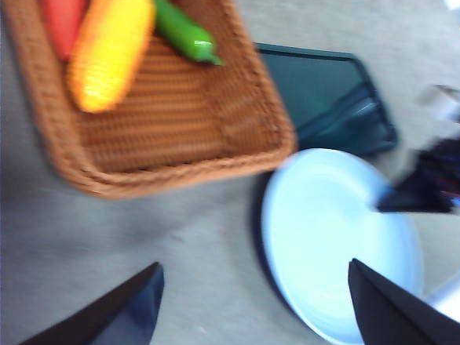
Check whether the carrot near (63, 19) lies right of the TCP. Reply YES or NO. NO
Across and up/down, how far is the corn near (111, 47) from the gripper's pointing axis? To center the corn near (111, 47) on the tool axis, the gripper moves 112 millimeters left and 74 millimeters up.
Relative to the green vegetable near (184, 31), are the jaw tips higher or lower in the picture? In the picture, the jaw tips appear lower than the green vegetable near (184, 31).
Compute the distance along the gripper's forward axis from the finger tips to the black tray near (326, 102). 386 millimeters ahead.
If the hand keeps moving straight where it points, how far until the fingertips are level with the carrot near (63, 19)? Around 205 millimeters forward.
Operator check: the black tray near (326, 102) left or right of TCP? Going by the photo, right.
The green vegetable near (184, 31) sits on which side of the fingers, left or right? Easy: left.
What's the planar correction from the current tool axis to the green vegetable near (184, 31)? The gripper should go 70 millimeters left and 88 millimeters up.
